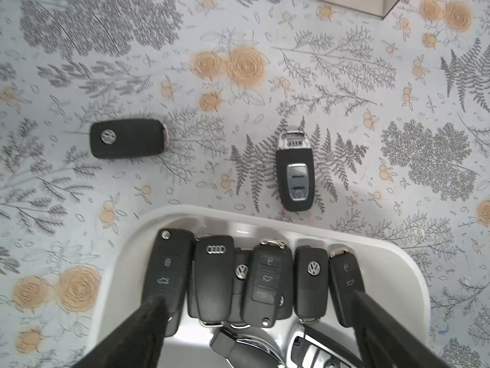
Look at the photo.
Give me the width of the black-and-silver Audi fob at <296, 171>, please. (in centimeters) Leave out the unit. 3.9
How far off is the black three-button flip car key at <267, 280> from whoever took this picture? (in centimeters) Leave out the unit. 19.3
